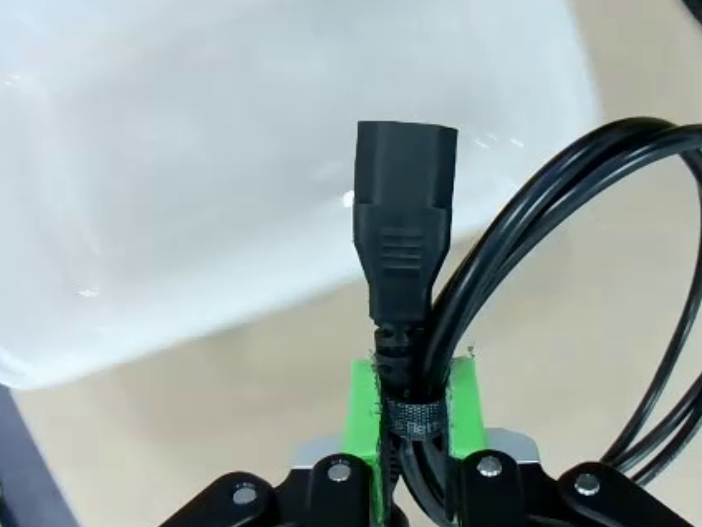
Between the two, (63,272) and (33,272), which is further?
(63,272)

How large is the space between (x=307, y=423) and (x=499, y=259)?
285mm

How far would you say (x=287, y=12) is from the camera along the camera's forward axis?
34.2 centimetres

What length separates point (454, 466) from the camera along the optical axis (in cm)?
11.8

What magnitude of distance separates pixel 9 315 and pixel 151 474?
168 mm

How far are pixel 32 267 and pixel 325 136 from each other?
19.8 centimetres

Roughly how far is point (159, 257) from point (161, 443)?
0.434ft

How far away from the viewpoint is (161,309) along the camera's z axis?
32.9 cm

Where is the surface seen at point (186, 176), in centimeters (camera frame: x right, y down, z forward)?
(-10.1, -5.3, 35.6)

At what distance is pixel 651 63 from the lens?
0.356m

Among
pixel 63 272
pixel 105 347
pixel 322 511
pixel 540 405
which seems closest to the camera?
pixel 322 511

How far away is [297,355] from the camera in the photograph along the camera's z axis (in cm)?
38.5

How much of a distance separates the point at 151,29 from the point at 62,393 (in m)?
0.252

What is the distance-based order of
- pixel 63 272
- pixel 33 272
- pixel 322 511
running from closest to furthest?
pixel 322 511, pixel 33 272, pixel 63 272

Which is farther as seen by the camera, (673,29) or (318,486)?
(673,29)

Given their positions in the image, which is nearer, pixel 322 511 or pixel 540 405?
pixel 322 511

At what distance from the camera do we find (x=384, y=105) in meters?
0.351

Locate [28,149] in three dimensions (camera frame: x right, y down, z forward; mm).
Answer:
(-212, -75, 351)

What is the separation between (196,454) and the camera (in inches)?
15.59

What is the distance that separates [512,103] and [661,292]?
17.1cm

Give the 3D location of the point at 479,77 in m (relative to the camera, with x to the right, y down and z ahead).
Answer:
(0.075, -0.113, 0.344)

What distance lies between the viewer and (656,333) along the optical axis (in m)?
0.386

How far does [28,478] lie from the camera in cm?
134.8
